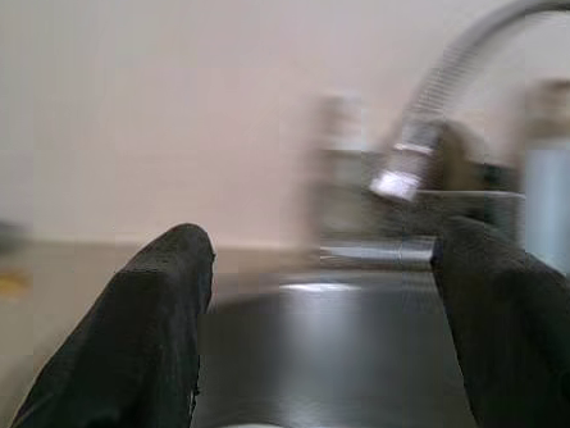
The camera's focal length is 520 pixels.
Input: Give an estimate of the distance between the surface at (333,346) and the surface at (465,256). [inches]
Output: about 15.7 inches
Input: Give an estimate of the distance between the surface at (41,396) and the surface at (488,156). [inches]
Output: about 20.1 inches
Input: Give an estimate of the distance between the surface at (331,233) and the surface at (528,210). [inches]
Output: about 7.4 inches
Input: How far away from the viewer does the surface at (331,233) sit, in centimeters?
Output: about 53.8 centimeters
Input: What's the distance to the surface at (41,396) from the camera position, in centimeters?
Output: about 5.9 centimeters
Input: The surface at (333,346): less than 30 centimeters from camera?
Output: no
